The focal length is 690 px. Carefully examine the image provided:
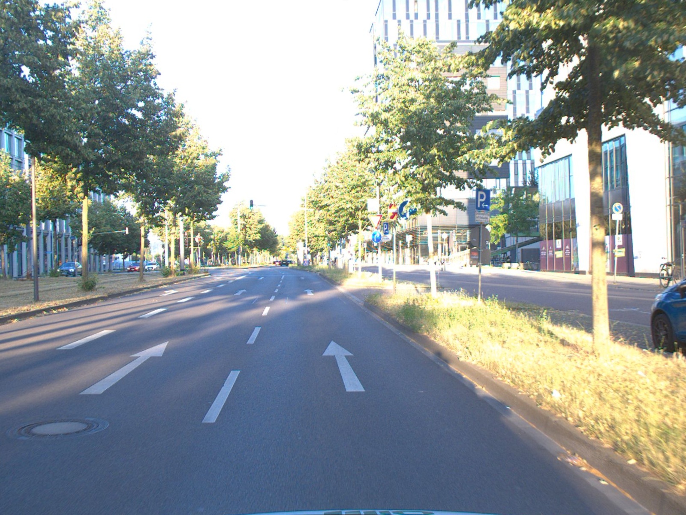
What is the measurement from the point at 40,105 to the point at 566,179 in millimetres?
33612

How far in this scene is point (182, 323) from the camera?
16033 millimetres

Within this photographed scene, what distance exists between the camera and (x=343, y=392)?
7.90 m

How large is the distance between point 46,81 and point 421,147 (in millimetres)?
10402

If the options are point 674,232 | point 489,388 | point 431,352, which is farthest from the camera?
point 674,232

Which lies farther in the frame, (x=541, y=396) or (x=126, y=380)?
(x=126, y=380)

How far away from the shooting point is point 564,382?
23.3 feet

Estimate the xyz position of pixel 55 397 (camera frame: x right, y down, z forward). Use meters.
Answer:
(-3.20, 1.48, 7.71)

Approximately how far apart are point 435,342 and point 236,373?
3681 millimetres

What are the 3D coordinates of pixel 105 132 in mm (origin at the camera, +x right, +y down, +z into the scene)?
(-9443, -4708, 27432)

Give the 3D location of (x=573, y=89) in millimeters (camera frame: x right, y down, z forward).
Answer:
(3175, -2203, 9519)

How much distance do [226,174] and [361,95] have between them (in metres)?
30.4

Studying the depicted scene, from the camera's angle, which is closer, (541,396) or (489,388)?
(541,396)

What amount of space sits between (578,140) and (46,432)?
7561mm

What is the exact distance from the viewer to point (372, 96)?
17.6 meters

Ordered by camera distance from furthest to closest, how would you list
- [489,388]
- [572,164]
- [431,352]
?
1. [572,164]
2. [431,352]
3. [489,388]

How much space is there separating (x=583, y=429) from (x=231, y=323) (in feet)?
37.2

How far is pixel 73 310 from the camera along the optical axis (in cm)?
2045

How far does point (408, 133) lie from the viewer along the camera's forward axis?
17869 millimetres

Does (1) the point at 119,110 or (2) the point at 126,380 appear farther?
(1) the point at 119,110

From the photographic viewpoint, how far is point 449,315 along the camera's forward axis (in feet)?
45.8

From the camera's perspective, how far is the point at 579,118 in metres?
9.50

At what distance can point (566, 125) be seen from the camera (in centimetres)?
1023
